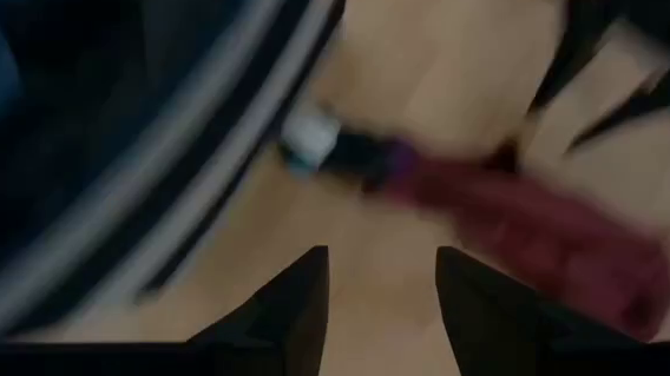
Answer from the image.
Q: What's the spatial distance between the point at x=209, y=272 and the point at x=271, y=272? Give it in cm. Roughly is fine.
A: about 6 centimetres
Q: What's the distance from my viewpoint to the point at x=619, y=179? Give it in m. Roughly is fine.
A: about 0.37 metres
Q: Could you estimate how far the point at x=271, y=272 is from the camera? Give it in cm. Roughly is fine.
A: about 37 centimetres
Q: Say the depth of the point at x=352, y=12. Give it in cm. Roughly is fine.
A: about 44 centimetres
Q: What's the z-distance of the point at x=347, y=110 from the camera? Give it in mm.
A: about 410 millimetres
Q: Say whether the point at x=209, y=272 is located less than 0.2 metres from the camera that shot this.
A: no
